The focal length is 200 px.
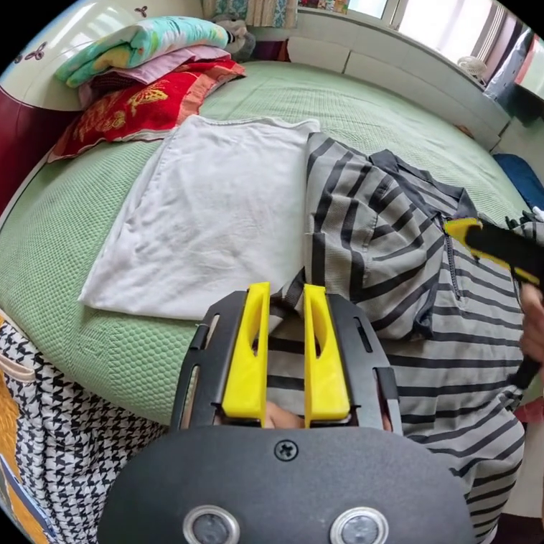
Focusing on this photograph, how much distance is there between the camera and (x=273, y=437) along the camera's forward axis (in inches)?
1.77

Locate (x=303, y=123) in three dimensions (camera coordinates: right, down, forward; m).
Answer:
(0.059, -0.321, 0.371)

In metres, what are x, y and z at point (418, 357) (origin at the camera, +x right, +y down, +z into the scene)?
(0.181, 0.102, 0.192)

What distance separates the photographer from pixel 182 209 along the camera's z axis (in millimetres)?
260

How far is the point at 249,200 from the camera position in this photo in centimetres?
26.6

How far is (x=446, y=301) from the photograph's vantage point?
0.726ft

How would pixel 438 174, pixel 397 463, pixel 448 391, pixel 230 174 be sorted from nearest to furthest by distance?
pixel 397 463 → pixel 448 391 → pixel 230 174 → pixel 438 174

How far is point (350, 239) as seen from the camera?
0.22m

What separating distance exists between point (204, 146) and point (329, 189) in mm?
249

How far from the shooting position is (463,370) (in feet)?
0.57

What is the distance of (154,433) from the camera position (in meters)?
0.39

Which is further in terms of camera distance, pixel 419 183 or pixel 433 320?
pixel 419 183

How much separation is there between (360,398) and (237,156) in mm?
363

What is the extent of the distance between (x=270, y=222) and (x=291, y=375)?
18.3 cm

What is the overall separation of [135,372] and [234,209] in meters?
0.23

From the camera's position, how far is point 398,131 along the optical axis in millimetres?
485

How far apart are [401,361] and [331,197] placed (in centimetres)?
21.6

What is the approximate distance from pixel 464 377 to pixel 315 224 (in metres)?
0.29

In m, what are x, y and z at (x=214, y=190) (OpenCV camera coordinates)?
(-0.083, -0.117, 0.273)

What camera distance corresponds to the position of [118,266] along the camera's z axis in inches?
8.45

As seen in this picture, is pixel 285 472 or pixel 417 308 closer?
pixel 285 472

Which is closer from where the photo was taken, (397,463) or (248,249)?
(397,463)

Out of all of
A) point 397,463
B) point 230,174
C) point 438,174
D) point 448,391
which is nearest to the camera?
point 397,463
